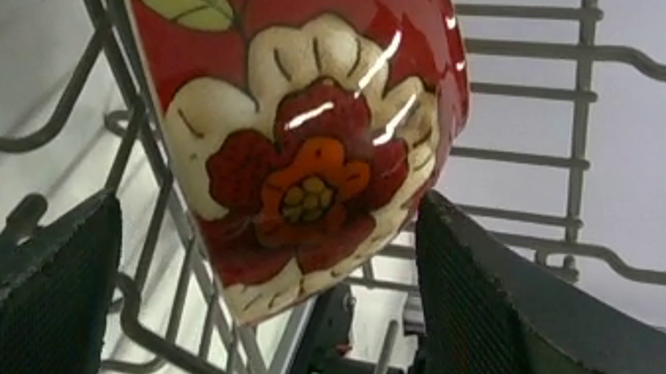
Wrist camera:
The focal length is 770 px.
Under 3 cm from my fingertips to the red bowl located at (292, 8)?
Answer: no
